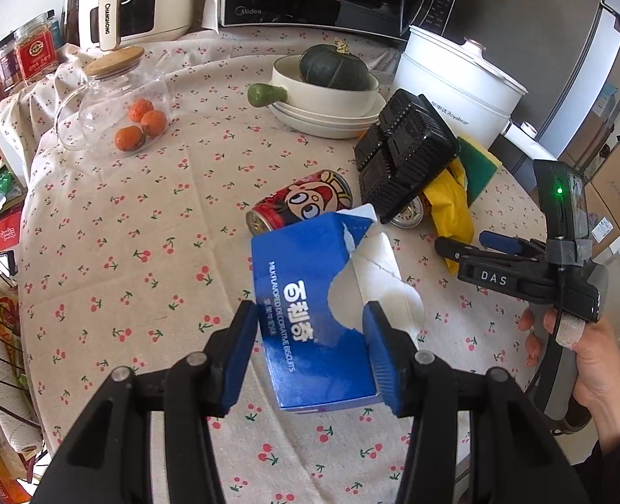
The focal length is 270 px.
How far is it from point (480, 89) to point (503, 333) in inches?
12.66

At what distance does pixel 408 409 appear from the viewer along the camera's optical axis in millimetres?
63

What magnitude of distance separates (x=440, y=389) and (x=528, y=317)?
182 millimetres

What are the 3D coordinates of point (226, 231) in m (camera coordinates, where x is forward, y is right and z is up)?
(0.235, -0.077, 0.019)

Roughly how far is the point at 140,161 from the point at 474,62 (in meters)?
0.457

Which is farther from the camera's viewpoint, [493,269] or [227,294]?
[227,294]

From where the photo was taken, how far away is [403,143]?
0.204 meters

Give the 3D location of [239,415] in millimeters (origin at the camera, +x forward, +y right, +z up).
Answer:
(158, -49, -117)

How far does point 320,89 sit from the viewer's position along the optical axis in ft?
0.872

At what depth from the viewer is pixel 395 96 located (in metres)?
0.229

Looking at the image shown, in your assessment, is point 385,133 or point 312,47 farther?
point 312,47

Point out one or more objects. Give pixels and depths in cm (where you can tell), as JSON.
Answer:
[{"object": "squash", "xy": [331, 82], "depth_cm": 28.7}, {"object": "cherry-print tablecloth", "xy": [148, 237], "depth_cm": 21.6}, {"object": "yellow wrapper", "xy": [448, 203], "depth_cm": 21.4}, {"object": "torn blue biscuit box", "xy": [308, 297], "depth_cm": 11.4}, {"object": "microwave", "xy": [320, 0]}]

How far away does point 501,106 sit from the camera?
0.918ft

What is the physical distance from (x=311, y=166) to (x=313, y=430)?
0.271 m

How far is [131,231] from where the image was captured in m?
0.215

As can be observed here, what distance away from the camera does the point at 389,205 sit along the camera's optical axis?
0.228 metres

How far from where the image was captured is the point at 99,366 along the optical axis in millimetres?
148

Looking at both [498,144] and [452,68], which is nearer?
[452,68]
